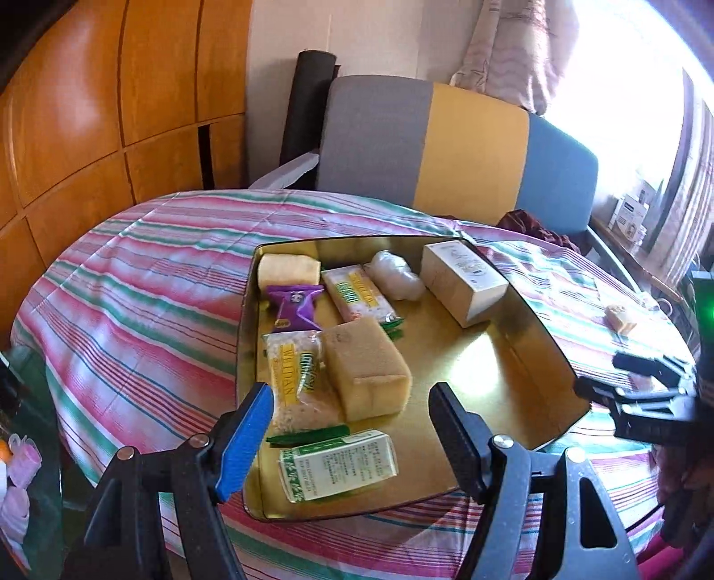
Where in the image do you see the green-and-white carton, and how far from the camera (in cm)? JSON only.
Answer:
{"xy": [338, 464], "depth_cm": 14.6}

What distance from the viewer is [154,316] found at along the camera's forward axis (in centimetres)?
27.0

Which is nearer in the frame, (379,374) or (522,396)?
(379,374)

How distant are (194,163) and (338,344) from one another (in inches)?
42.86

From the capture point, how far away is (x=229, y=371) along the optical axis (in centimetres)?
23.1

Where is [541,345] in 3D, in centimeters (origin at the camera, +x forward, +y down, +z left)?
(22.6, 3.4, -19.0)

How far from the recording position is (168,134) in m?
0.652

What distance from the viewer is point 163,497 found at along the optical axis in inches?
5.36

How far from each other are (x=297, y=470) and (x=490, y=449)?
115mm

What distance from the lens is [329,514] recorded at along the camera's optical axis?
0.153 metres

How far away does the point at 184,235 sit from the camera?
1.343 ft

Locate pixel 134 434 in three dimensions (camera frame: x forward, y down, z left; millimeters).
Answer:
(166, 108, 191)

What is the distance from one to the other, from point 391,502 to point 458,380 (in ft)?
0.425

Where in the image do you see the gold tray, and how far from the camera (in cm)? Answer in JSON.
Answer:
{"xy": [554, 353], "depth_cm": 20.7}

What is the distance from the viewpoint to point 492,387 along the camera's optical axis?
9.28 inches

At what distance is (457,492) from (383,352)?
12.5cm

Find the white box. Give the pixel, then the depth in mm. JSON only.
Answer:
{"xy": [464, 281], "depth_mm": 256}

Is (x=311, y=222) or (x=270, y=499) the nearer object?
(x=270, y=499)

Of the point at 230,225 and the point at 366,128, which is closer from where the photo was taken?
the point at 230,225

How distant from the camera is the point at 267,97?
98.2 centimetres
